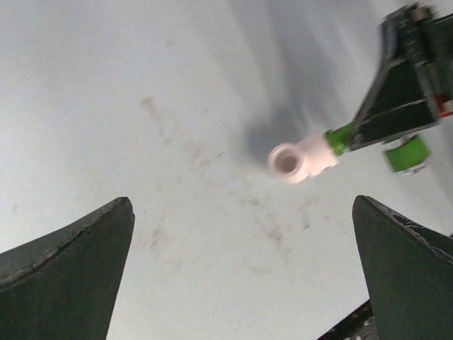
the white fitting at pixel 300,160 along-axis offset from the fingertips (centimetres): 13.6
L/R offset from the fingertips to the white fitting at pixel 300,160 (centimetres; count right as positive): +5.1
